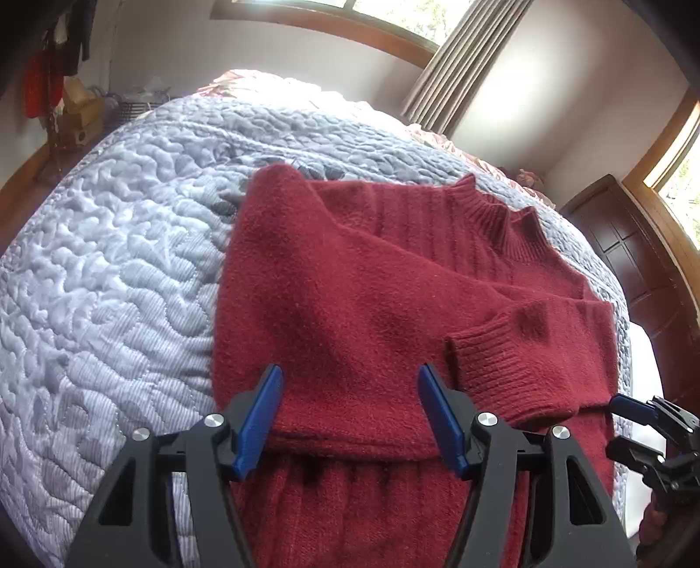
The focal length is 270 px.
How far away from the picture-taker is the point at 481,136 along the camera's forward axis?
1360mm

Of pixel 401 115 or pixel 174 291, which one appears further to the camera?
pixel 401 115

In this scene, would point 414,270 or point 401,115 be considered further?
point 401,115

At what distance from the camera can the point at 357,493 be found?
0.107 metres

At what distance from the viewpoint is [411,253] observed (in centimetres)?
20.1

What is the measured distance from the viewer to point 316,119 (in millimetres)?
287

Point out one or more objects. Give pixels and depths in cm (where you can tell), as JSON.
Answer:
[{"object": "dark red knit sweater", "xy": [350, 271], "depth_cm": 16.7}, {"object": "dark wooden cabinet", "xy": [635, 245]}, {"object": "pale quilted bedspread", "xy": [109, 262]}]

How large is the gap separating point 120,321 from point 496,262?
31.3 cm

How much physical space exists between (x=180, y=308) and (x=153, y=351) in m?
0.029

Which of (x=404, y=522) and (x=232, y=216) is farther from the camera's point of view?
(x=232, y=216)

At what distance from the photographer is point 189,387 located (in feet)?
0.357

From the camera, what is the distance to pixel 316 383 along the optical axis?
0.126m

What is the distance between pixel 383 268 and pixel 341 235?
3.6 centimetres

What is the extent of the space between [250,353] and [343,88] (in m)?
1.737

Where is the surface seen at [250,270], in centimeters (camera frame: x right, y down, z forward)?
(-5.3, -1.4, 13.6)

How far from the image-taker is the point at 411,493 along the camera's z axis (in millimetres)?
117

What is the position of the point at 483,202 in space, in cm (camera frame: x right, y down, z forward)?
(15.6, -11.0, 27.3)

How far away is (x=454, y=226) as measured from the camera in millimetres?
244
